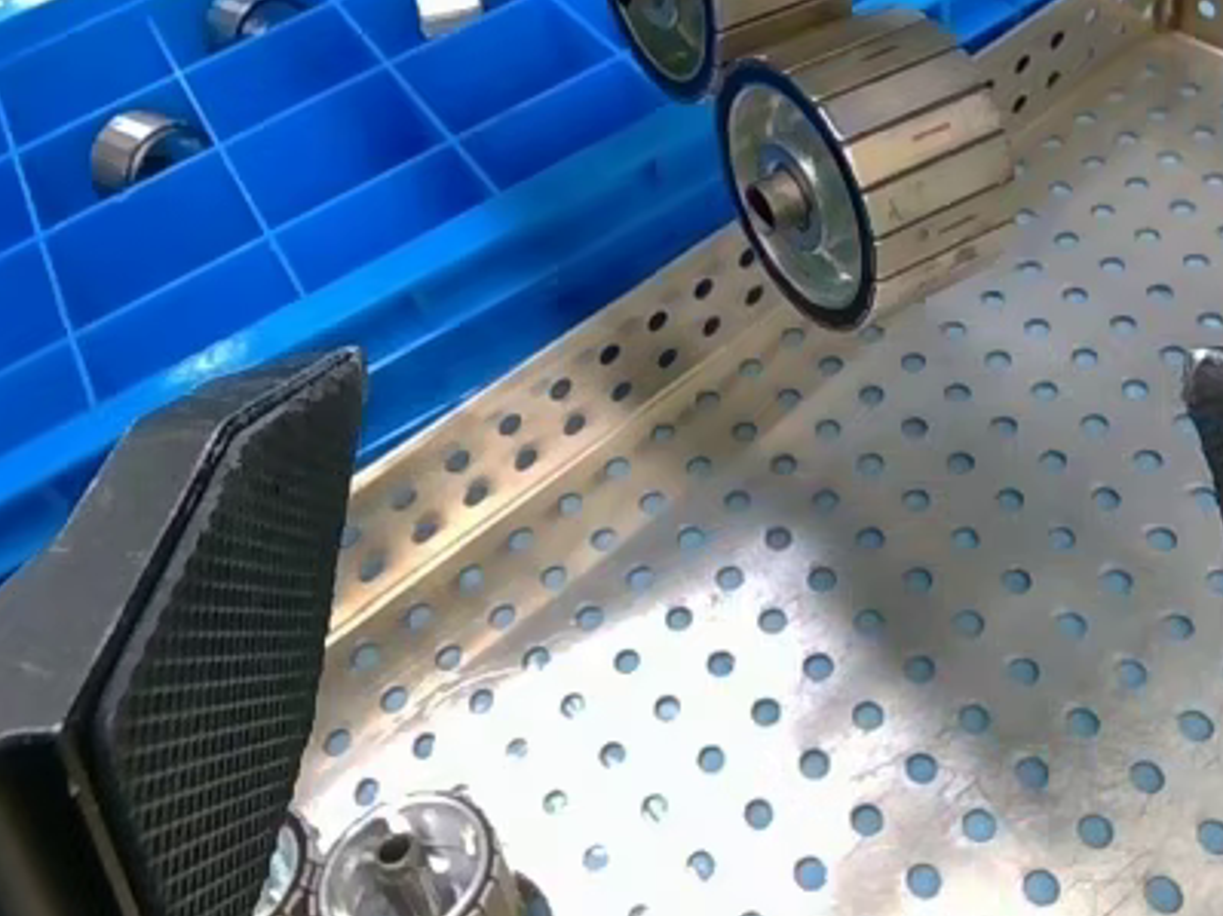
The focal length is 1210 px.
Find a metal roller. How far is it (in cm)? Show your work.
Location: (862, 127)
Edge pixels: (805, 37), (931, 289)
Span in the image = √((931 - 805)² + (289 - 37)²) = 282 px
Physical span ≈ 3.5 cm
Distance = focal length · physical span / span in the image = 1210 · 3.5 / 282 = 15.0 cm
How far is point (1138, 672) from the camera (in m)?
0.237
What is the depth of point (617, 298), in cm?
27.2
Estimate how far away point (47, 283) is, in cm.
34.2
